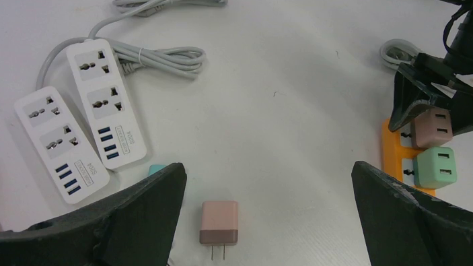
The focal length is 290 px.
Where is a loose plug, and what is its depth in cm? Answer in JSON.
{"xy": [219, 221], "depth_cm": 31.5}
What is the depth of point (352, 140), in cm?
41.1
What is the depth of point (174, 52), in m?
0.416
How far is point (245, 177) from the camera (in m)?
0.368
